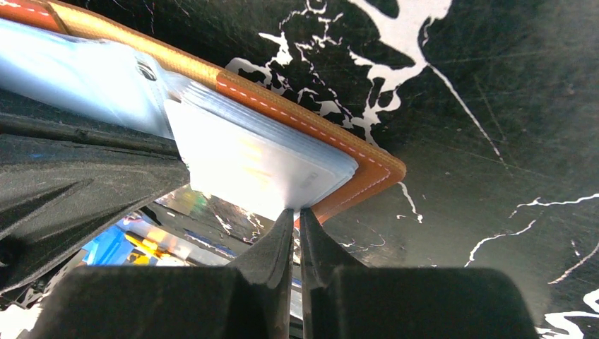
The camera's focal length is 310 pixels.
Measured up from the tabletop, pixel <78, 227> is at 5.6 centimetres.
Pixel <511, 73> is 0.0 centimetres above the tabletop.
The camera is 5.8 centimetres above the tabletop.
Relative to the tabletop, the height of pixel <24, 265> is 7.6 centimetres.
